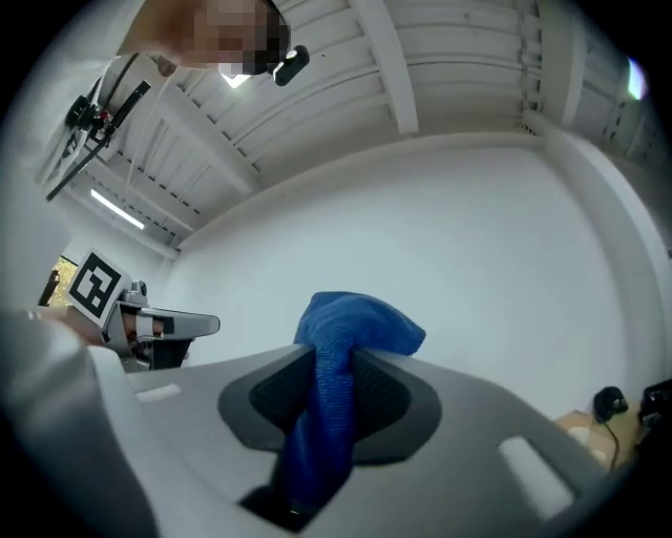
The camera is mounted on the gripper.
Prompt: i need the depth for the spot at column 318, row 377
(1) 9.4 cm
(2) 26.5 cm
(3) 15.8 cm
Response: 1

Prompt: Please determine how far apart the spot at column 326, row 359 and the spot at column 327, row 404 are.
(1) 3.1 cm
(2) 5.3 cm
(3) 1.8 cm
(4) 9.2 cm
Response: 1

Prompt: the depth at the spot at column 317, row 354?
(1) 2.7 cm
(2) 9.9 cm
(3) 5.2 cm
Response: 2

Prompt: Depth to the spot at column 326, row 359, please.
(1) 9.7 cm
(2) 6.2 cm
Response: 1

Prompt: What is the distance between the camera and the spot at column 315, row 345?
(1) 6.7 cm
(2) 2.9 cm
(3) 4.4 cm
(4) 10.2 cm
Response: 4

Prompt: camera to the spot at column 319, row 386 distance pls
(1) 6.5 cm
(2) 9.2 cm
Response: 2

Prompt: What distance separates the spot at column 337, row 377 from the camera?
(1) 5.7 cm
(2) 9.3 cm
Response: 2

